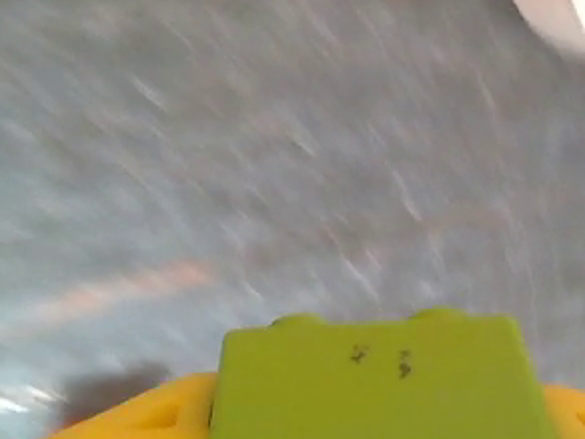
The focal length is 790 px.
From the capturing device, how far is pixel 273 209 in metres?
0.266

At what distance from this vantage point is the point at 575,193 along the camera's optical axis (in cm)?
29.2

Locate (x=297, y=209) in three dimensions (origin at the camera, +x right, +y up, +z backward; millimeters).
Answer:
(2, 4, -268)

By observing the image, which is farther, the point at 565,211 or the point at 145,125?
the point at 565,211

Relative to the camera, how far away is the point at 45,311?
0.847ft

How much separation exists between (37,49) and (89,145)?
32 millimetres

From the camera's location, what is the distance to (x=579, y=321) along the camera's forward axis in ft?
1.014

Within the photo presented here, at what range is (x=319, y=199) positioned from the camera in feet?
0.883

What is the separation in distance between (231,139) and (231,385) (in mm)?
181

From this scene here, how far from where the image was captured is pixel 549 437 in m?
0.071

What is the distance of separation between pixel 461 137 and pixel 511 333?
0.653 feet

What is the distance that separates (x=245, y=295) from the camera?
0.272 metres

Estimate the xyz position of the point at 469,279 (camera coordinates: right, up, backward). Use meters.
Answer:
(0.066, -0.022, -0.292)

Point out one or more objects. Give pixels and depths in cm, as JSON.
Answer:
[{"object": "green brick", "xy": [369, 403], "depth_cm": 7.8}]

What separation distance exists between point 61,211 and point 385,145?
0.107 m

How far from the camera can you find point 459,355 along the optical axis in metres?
0.082

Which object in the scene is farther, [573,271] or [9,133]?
[573,271]

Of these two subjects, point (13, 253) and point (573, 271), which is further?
point (573, 271)
